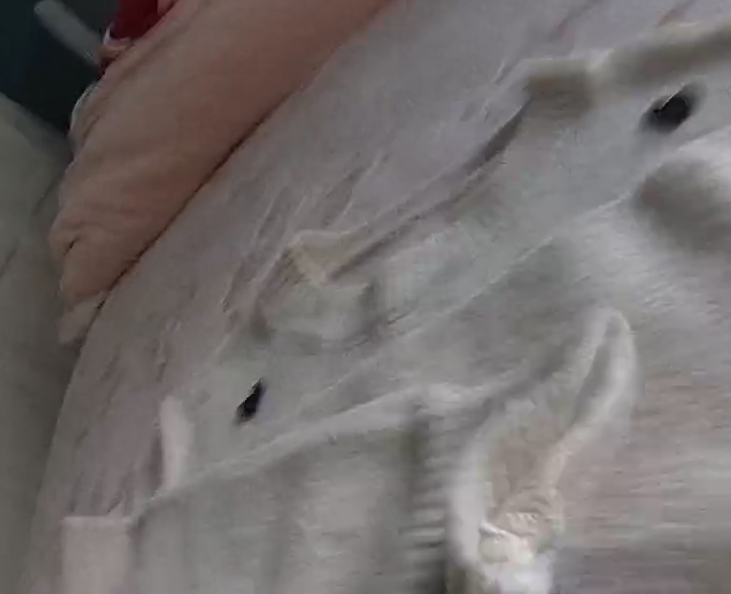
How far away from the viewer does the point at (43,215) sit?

161.4 cm.

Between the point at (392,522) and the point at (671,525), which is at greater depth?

The point at (392,522).

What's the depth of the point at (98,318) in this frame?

79.2 cm.

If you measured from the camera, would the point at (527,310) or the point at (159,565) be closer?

The point at (527,310).

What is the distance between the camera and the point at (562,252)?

16.8 cm.

